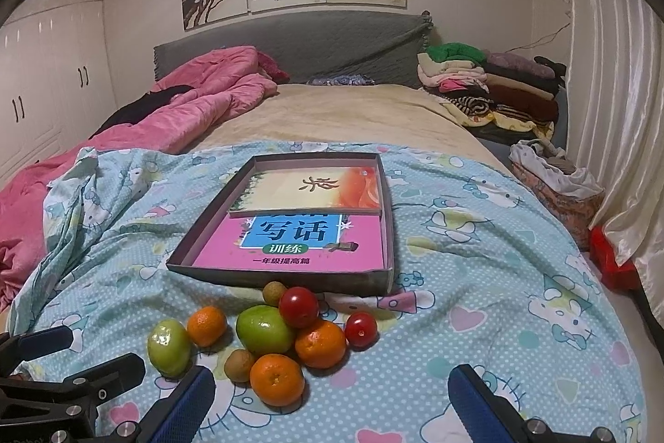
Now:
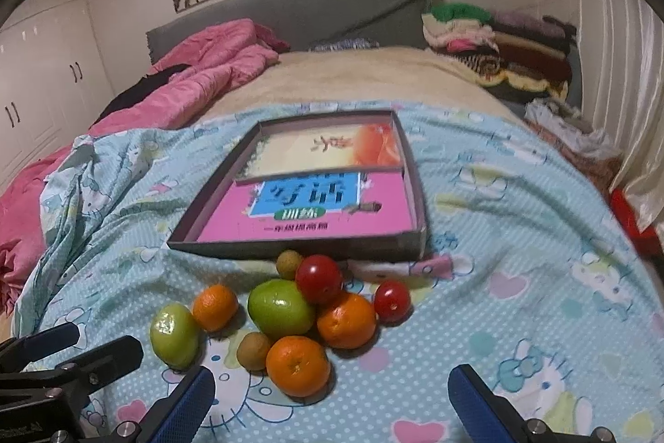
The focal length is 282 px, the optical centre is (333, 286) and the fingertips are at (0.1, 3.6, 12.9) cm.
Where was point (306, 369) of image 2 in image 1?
[284, 381]
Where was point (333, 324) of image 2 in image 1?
[309, 345]
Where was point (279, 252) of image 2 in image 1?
[266, 282]
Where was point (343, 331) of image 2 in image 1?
[317, 352]
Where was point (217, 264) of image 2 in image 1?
[211, 288]
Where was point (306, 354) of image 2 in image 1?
[285, 369]
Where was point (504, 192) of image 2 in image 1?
[471, 235]
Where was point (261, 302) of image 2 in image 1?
[248, 323]
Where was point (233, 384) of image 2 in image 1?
[219, 393]
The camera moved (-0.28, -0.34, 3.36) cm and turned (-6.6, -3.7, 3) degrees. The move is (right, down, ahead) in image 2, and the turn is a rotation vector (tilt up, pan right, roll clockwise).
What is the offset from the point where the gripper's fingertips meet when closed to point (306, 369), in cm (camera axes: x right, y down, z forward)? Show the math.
Match in image 1: (284, 381)
Lens distortion: too large to triangulate
Estimated depth ≈ 16.6 cm
Right of the camera ≈ -1.7 cm
Down from the camera ≈ 5.1 cm
Offset = (right, down, depth) - fingertips = (-1.7, 5.1, 16.6) - (0.1, 3.6, 12.9) = (-1.8, 1.5, 3.7) cm
Between the fingers? no
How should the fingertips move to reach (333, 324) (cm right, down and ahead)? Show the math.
Match in image 1: (309, 345)
Lens distortion: too large to triangulate
Estimated depth ≈ 17.9 cm
Right of the camera = (x - centre x) · depth / focal length = (333 - 333) · 17.9 / 282 = 0.0 cm
Down from the camera = (y - centre y) · depth / focal length = (324 - 286) · 17.9 / 282 = 2.4 cm
Offset = (right, down, depth) - fingertips = (0.0, 2.4, 17.9) - (0.1, 3.6, 12.9) = (-0.1, -1.2, 5.0) cm
Between the fingers? no
